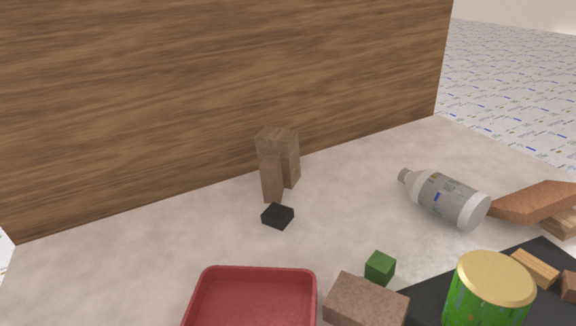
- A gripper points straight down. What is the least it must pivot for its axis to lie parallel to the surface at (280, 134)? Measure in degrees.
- 90°
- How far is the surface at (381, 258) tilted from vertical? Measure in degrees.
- 90°
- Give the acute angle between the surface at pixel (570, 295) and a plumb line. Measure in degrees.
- 0°
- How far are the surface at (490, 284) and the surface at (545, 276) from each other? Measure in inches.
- 7 in
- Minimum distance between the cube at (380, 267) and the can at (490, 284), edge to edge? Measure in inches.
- 3 in
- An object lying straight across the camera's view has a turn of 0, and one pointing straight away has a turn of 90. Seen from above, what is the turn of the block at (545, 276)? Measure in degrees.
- 60°
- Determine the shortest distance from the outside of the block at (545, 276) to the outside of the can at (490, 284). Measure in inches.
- 4 in
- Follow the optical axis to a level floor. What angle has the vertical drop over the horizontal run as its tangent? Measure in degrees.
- 33°
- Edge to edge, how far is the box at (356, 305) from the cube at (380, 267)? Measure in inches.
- 1 in
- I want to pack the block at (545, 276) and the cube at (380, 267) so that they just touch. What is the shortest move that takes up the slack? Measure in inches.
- 7 in
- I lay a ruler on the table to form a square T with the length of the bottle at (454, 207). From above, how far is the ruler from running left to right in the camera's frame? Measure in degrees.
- 32°
